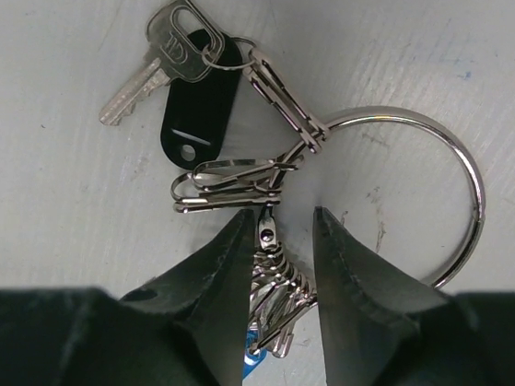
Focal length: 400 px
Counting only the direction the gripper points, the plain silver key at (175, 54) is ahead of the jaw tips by 29 millimetres.
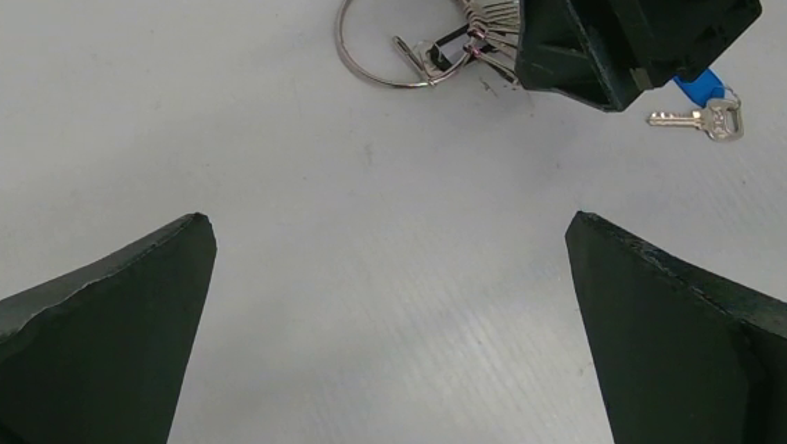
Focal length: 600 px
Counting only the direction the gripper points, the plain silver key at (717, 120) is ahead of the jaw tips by 149 millimetres.
